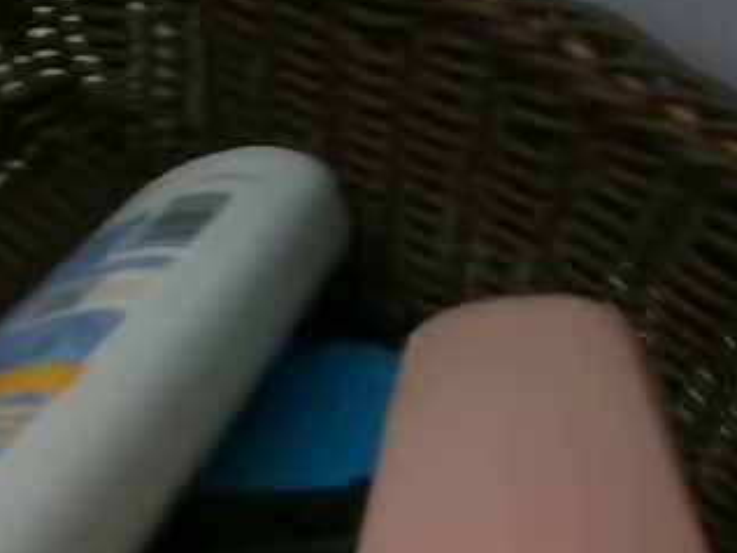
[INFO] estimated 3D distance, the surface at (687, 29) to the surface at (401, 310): 4 inches
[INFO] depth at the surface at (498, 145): 11 inches
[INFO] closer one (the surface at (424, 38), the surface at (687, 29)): the surface at (424, 38)
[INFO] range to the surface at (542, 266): 12 inches
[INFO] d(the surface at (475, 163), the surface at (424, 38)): 1 inch
